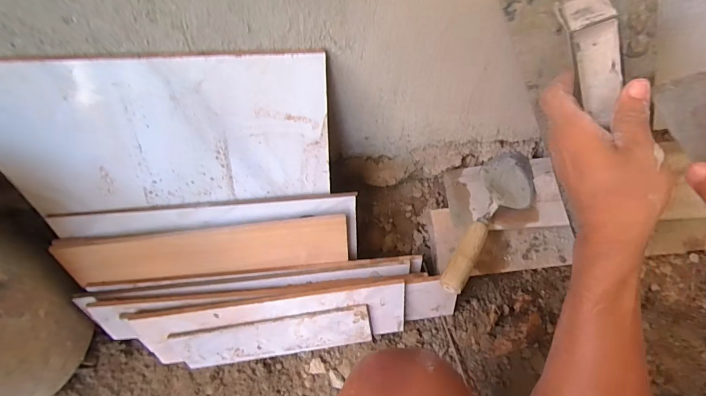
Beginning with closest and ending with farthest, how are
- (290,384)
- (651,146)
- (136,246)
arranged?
(651,146)
(136,246)
(290,384)

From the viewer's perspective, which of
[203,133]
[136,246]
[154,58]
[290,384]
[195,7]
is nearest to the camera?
[195,7]

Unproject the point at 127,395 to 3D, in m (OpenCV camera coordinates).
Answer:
(-0.376, 0.329, 0.620)

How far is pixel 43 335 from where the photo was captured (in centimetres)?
52.5

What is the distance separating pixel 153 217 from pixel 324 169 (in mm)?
259

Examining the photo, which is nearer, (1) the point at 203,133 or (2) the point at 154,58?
(2) the point at 154,58

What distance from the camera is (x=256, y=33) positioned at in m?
0.352

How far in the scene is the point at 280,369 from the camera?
0.617 metres

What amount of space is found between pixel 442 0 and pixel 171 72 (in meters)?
0.269

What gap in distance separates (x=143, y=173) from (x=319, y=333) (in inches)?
13.41

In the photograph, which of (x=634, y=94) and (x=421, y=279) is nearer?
(x=634, y=94)

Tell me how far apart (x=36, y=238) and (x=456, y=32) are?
88.1 cm

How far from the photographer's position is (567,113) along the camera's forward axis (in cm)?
27.2

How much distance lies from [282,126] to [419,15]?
7.38 inches

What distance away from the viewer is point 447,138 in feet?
1.921

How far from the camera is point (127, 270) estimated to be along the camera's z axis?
1.861ft

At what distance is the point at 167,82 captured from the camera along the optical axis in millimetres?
382

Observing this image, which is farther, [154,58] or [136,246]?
[136,246]

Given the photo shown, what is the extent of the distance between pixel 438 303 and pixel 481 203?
0.176 meters

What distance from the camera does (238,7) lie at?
1.061 feet

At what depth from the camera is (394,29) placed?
1.187ft

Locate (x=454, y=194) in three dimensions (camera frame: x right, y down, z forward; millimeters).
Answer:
(167, -5, 613)

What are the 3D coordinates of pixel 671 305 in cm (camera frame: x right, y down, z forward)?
(54.2, 18.2, 63.3)
